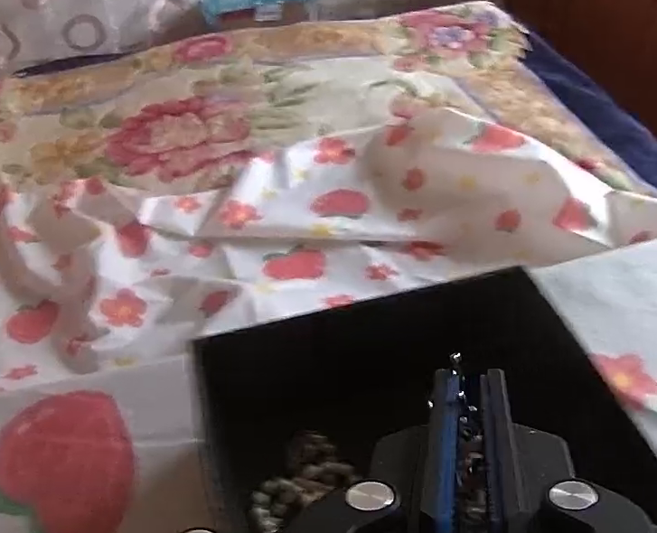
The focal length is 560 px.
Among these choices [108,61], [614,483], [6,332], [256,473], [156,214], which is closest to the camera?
[614,483]

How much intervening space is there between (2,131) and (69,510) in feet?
3.297

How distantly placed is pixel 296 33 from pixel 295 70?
0.162 meters

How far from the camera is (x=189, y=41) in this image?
1198 millimetres

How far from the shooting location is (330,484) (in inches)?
7.72

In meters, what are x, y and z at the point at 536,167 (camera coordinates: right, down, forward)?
(0.253, -0.123, 0.644)

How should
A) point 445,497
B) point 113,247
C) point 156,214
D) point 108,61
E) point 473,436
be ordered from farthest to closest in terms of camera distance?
point 108,61
point 156,214
point 113,247
point 473,436
point 445,497

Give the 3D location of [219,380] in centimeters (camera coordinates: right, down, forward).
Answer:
(-3.9, 3.9, 18.9)

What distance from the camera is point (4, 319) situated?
622 mm

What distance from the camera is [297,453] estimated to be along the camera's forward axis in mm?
204

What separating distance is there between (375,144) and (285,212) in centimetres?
20.3

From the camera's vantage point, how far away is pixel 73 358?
0.560 metres

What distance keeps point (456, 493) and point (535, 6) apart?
83.07 inches

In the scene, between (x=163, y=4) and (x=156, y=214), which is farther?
(x=163, y=4)

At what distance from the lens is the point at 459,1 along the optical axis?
6.374ft

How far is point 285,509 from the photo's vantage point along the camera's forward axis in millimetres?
187

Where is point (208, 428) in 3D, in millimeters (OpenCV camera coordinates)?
(-38, 49, 164)

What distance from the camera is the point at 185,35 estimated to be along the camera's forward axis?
1805mm

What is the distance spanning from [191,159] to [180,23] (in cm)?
115.8

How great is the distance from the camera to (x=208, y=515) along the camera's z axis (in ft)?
0.645

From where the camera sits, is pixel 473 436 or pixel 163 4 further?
pixel 163 4

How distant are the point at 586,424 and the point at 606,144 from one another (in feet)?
2.807

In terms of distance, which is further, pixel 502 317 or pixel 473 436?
pixel 502 317
